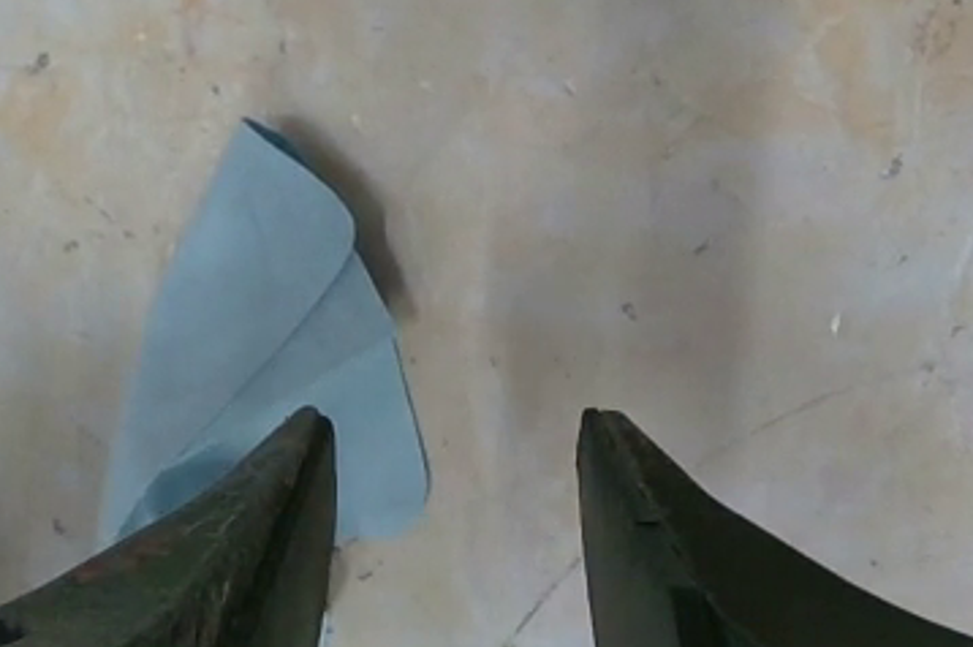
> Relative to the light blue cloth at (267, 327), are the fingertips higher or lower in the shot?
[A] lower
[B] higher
A
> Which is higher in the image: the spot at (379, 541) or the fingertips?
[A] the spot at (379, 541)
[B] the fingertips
B
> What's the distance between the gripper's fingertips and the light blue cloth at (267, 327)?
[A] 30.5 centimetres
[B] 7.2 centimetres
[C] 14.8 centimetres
B
